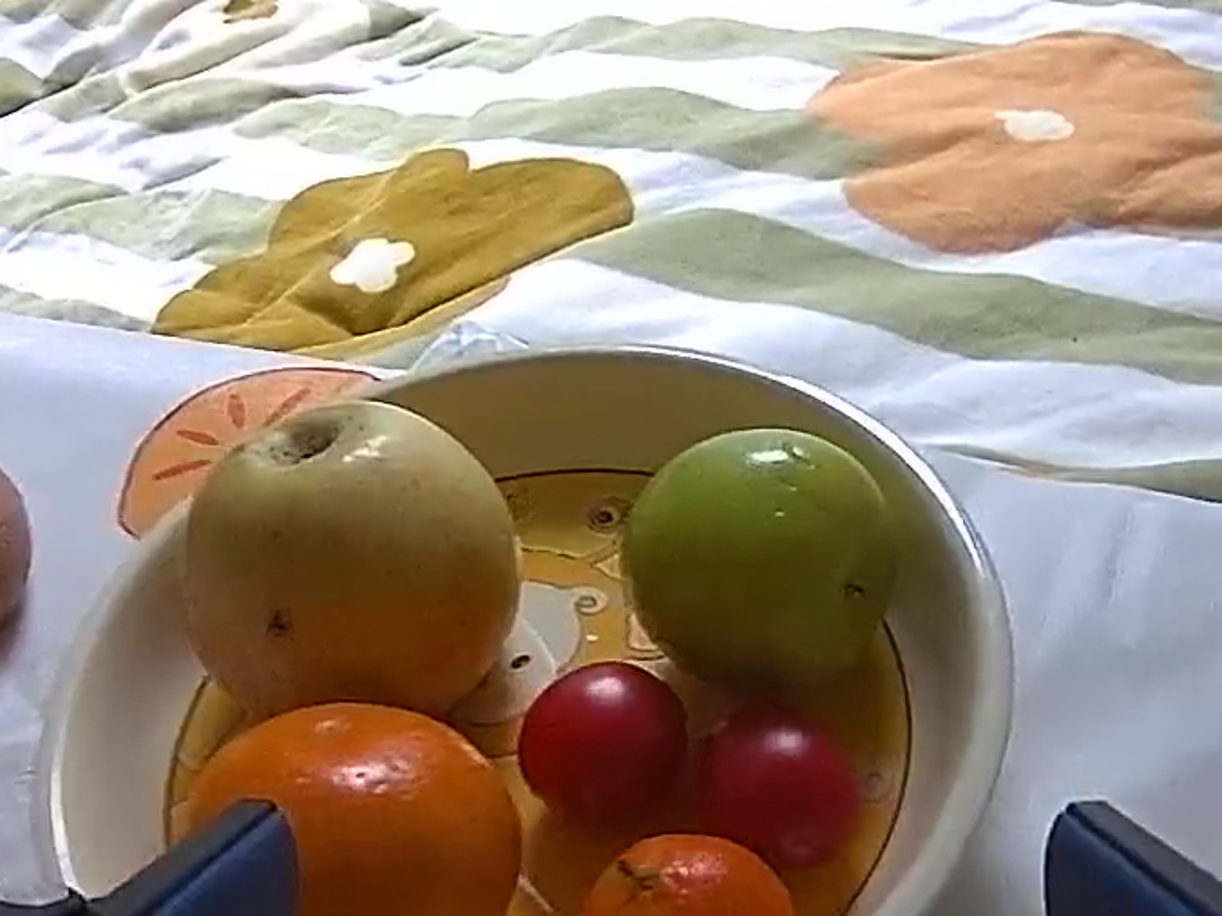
<question>Taking image rows numbered from the top, is the row of the large orange at [408, 839] minus the row of the green fruit at [759, 553] positive or negative?</question>
<answer>positive</answer>
<question>If the green fruit at [759, 553] were pulled directly toward the large orange at [408, 839], would it move to the left or right in the image?</question>
<answer>left</answer>
<question>Would nudging the green fruit at [759, 553] leftward in the camera's view give it more room from the large orange at [408, 839]?</question>
<answer>no</answer>
